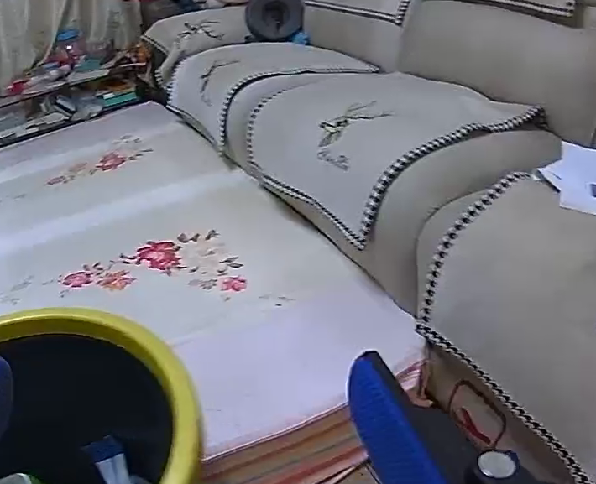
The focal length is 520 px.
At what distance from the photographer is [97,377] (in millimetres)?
332

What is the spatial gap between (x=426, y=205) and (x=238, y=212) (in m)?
0.62

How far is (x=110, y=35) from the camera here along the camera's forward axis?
8.203ft

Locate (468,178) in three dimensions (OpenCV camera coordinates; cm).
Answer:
(31.8, -11.2, 91.0)

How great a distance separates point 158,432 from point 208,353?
63.6 cm

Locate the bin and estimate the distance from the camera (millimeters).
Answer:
(25,331), 324 millimeters

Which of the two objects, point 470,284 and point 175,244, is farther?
point 175,244

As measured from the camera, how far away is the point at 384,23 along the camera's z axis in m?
1.61

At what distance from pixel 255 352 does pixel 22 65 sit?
228.6 centimetres

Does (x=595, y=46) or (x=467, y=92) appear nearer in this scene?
(x=595, y=46)

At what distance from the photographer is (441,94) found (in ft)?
3.94

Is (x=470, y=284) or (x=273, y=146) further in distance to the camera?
(x=273, y=146)

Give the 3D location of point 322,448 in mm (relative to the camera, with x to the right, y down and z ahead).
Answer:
(56, 359, 858)

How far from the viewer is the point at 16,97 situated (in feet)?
7.03

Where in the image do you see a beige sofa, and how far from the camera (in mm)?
(478,147), 963 mm

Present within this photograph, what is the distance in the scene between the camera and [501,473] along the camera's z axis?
0.07 m

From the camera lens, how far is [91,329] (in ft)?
1.06

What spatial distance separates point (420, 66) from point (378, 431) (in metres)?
1.54

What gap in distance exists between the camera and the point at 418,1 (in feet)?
4.86
